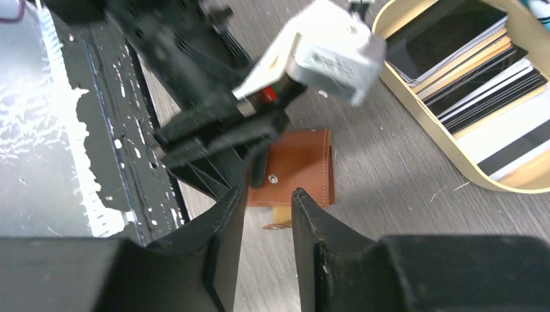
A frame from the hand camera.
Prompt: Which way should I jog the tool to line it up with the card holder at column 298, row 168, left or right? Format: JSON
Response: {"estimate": "right"}

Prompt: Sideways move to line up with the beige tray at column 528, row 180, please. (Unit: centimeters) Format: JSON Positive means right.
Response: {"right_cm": 20.7}

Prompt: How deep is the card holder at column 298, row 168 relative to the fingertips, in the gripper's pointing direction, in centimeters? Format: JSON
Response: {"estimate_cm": 7.8}

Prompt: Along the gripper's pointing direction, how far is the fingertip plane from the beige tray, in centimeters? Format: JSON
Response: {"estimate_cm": 4.6}

